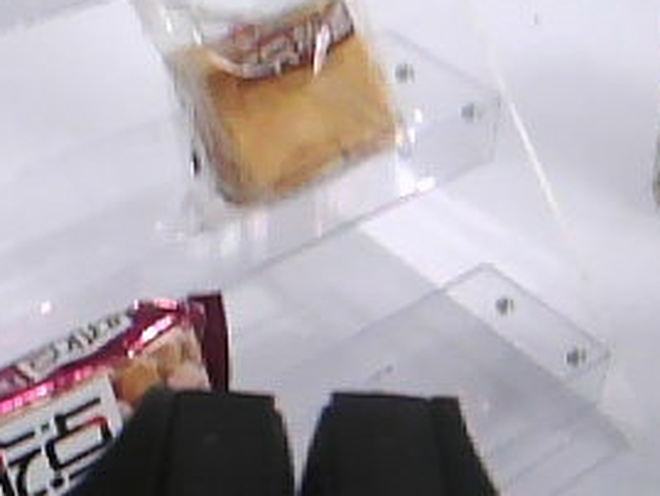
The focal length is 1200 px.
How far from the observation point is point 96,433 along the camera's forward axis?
0.388 m

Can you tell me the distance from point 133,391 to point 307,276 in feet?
0.768

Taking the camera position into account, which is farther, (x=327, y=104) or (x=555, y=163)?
(x=555, y=163)

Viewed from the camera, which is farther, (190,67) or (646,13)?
(646,13)

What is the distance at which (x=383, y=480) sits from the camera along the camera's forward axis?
99 millimetres

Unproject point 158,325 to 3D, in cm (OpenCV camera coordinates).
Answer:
(-5.8, 2.6, 40.4)

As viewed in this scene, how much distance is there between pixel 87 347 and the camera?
0.397m

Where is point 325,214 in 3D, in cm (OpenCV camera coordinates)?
(-0.2, -1.3, 48.4)

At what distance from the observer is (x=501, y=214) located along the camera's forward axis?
0.659 metres

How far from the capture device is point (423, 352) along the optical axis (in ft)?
1.889

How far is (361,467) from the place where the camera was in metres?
0.101

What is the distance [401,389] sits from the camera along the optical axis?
0.558 metres

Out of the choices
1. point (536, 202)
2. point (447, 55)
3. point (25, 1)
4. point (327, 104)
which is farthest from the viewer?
point (447, 55)

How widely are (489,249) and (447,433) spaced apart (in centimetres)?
53.4

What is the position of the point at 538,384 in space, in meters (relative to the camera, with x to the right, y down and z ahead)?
(0.096, 0.063, 0.559)

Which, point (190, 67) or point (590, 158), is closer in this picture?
point (190, 67)

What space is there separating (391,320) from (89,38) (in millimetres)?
340

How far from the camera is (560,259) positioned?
0.630m

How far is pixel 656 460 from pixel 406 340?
127mm

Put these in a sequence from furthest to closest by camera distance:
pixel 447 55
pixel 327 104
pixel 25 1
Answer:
pixel 447 55
pixel 327 104
pixel 25 1

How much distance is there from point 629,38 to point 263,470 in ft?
2.479

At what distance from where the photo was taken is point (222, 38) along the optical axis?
454mm
